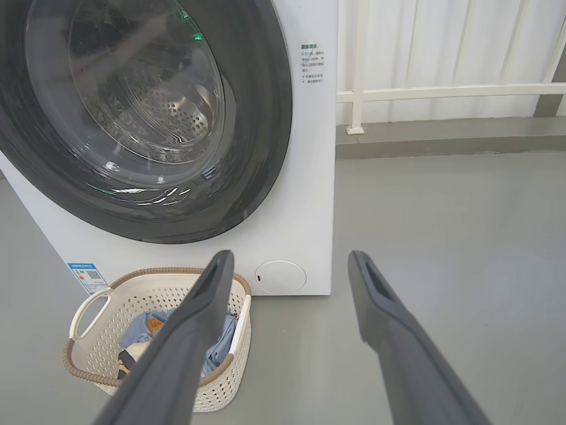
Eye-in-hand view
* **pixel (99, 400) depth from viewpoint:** 504 mm
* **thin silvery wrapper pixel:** Thin silvery wrapper not found
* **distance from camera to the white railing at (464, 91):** 1152 mm
